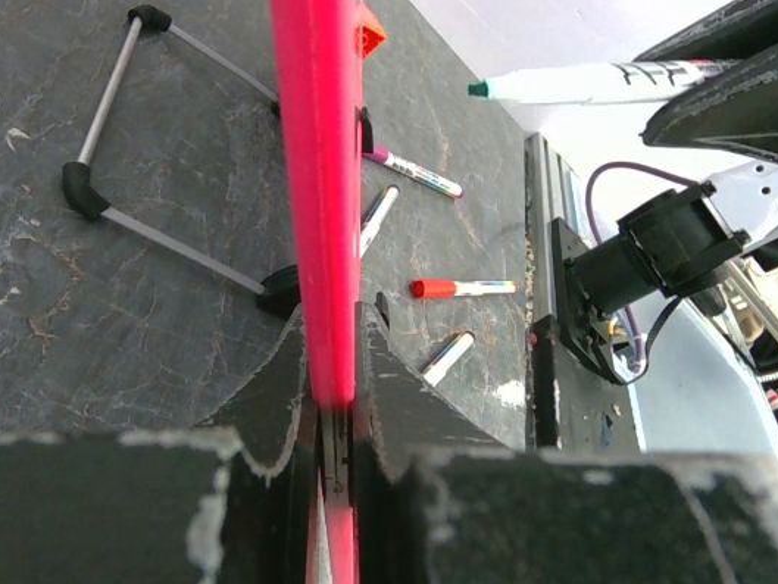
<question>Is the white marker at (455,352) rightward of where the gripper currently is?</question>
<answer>yes</answer>
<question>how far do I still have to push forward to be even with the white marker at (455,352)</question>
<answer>Approximately 11.4 centimeters.</answer>
